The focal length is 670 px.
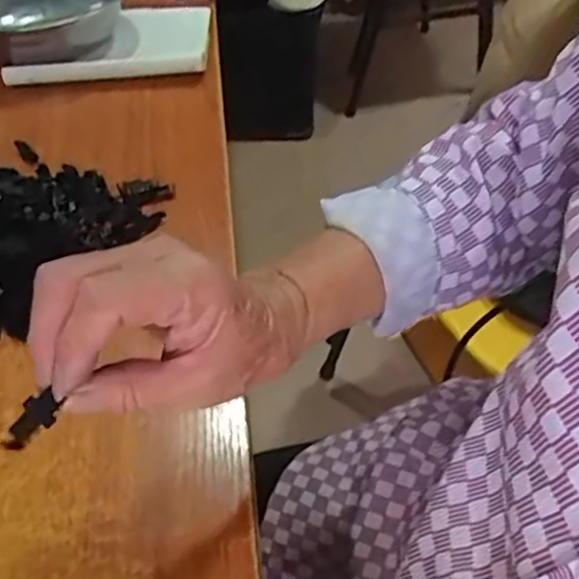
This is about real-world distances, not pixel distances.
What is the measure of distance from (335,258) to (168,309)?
120 millimetres

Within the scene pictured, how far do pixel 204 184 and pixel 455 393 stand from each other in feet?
1.07

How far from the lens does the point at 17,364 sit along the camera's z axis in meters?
0.44

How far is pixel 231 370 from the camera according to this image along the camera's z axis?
0.918ft

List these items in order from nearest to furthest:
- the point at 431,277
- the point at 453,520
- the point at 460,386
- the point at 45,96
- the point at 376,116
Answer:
the point at 453,520, the point at 431,277, the point at 460,386, the point at 45,96, the point at 376,116

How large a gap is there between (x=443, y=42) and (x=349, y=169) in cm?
36.5

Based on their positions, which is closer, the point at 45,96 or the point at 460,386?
the point at 460,386

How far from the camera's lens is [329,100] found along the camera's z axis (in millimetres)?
1607

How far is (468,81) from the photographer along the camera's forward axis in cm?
177.3

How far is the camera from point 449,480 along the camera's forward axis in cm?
34.0

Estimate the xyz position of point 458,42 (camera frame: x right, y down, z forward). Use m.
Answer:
(0.388, -0.579, 1.701)

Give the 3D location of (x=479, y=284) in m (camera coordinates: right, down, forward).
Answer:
(0.104, -0.002, 0.392)

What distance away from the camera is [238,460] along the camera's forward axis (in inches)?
15.44

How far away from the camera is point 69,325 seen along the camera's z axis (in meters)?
0.24

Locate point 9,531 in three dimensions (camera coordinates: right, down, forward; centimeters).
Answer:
(-16.0, 13.9, 36.0)

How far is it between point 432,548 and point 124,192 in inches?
14.93

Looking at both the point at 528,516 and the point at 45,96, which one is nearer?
the point at 528,516

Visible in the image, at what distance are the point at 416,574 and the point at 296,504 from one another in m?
0.15

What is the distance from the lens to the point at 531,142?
0.37 metres

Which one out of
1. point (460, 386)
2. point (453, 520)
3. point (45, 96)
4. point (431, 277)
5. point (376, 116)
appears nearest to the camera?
point (453, 520)

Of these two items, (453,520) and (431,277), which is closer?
(453,520)

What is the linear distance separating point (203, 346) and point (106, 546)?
161mm

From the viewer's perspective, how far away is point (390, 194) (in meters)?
0.38
